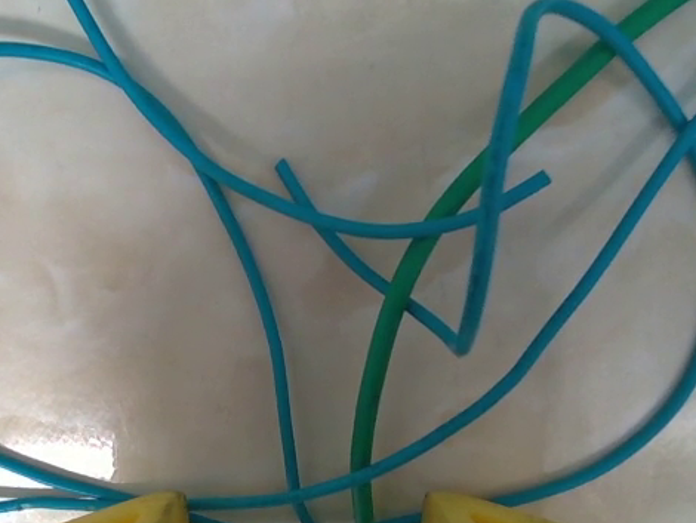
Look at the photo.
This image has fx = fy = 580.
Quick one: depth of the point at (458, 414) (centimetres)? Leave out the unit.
9.0

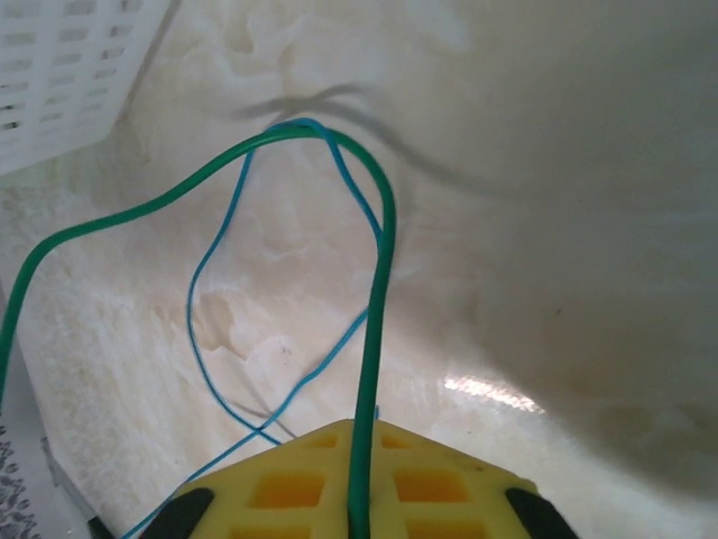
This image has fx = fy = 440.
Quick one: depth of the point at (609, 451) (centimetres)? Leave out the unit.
8.6

